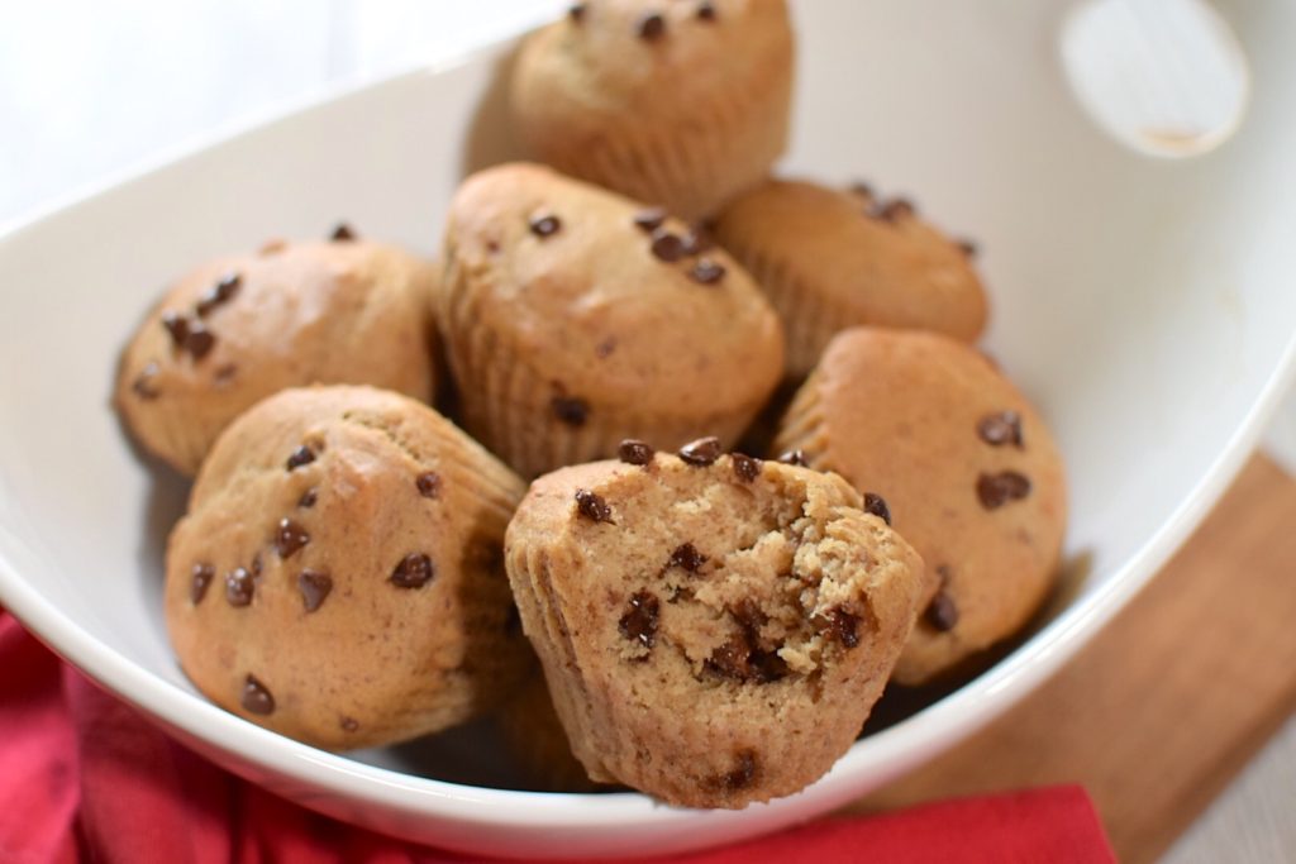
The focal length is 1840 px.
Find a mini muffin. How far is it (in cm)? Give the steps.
Position in the image: (708, 616)
Endpoints: (505, 558), (891, 667)
Apparent span = sqrt((891 - 505)^2 + (667 - 558)^2) = 401 px
True span ≈ 5.8 cm
Distance from the camera = focal length * true span / apparent span = 1840 * 5.8 / 401 = 26.6 cm
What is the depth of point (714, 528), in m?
0.272
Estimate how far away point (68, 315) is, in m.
0.333
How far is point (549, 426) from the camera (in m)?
0.326
